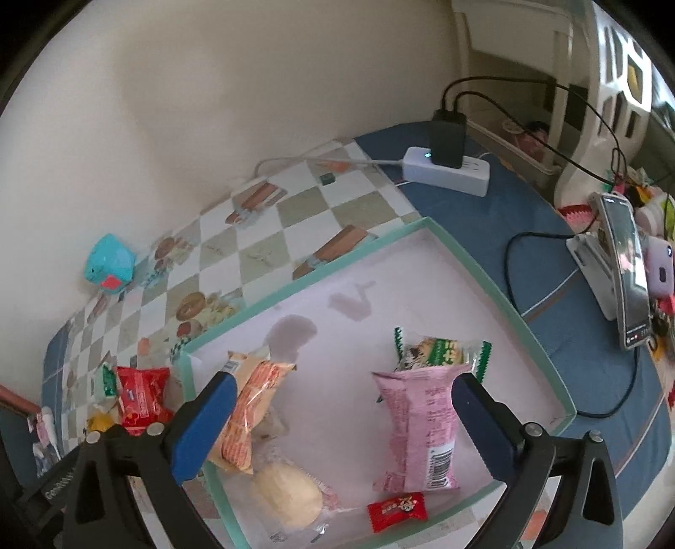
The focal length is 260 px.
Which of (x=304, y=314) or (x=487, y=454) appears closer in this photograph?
(x=487, y=454)

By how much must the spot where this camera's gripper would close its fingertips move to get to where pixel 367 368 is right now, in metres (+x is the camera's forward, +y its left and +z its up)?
(0.085, -0.020, -0.024)

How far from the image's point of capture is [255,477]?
0.486ft

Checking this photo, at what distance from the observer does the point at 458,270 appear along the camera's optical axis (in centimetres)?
23.3

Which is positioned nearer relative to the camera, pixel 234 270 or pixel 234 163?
pixel 234 270

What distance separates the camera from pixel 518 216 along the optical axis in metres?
0.255

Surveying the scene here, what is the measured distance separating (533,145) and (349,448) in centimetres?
60.1

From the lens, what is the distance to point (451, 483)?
0.452 ft

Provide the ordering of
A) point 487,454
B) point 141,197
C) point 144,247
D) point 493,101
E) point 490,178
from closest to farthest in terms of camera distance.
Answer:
point 487,454
point 493,101
point 490,178
point 141,197
point 144,247

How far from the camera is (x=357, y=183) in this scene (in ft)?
1.096

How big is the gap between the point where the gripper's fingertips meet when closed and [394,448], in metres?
0.069

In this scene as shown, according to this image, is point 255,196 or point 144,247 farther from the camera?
point 144,247

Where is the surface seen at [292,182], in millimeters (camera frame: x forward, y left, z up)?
(367, 77, 177)

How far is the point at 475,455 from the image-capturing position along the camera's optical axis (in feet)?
0.515

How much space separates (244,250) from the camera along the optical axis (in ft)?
1.052

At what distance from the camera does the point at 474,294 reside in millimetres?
222

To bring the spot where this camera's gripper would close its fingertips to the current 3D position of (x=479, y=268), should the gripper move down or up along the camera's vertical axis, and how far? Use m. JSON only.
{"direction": "up", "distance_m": 0.062}

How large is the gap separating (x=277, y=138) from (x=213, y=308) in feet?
0.962

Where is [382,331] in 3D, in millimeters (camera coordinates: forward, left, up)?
(227, -36, -30)

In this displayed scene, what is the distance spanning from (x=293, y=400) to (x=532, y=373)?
21.1 cm

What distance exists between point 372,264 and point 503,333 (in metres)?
0.144

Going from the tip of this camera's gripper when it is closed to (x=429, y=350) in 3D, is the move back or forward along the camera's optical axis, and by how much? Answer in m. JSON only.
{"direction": "forward", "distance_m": 0.059}

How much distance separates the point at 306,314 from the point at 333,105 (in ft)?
1.157

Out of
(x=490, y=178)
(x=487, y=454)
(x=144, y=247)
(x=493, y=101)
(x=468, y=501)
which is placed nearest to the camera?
(x=487, y=454)

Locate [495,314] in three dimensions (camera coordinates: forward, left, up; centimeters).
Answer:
(20.5, -13.8, -1.5)

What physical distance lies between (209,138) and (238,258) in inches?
8.50

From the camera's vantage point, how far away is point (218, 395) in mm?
86
